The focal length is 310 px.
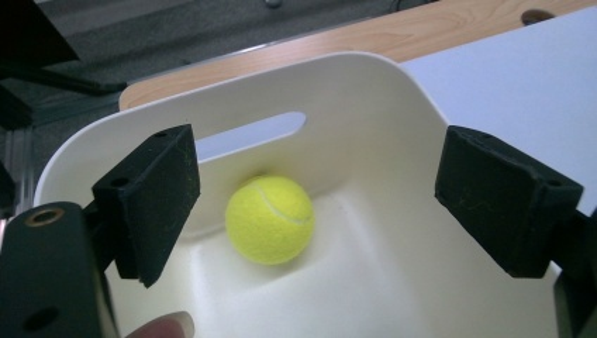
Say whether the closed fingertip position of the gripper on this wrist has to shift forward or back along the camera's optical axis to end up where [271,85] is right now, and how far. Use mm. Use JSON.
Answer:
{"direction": "forward", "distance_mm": 57}

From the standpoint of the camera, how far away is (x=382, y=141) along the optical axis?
0.20m

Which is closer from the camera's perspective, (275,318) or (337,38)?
(275,318)

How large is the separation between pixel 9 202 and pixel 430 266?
4.332 feet

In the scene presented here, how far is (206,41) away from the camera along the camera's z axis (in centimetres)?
133.6

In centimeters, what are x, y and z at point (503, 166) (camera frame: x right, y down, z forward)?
(5.1, -0.1, 7.5)

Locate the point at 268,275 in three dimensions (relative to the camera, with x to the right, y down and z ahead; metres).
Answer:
(-0.024, 0.086, 0.248)

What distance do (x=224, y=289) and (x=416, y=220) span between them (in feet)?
0.51

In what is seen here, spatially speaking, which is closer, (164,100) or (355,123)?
(164,100)

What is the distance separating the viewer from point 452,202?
3.68 inches

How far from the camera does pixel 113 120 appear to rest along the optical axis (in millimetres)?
146

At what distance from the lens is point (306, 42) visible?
0.40 m

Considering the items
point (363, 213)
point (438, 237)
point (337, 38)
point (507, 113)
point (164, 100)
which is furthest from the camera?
point (337, 38)

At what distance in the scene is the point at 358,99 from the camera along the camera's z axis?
18.6 centimetres

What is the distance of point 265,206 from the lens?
21.2 centimetres

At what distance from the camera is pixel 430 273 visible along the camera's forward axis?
0.20m

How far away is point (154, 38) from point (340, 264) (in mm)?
1446

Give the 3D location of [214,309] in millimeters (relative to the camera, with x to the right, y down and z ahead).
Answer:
(-66, 110, 239)

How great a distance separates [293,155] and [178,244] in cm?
12.4

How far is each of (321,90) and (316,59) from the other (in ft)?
0.08

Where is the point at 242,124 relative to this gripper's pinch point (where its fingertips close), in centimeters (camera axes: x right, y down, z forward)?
(-3.8, -2.2, 7.5)

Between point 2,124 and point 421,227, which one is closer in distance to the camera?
point 421,227

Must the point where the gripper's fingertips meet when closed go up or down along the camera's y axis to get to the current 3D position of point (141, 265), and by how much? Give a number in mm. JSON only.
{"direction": "down", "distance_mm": 28}

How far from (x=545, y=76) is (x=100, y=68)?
1490mm

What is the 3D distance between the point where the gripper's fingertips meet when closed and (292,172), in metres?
0.14

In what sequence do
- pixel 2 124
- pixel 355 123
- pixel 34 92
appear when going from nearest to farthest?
pixel 355 123 → pixel 2 124 → pixel 34 92

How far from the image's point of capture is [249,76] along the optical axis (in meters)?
0.16
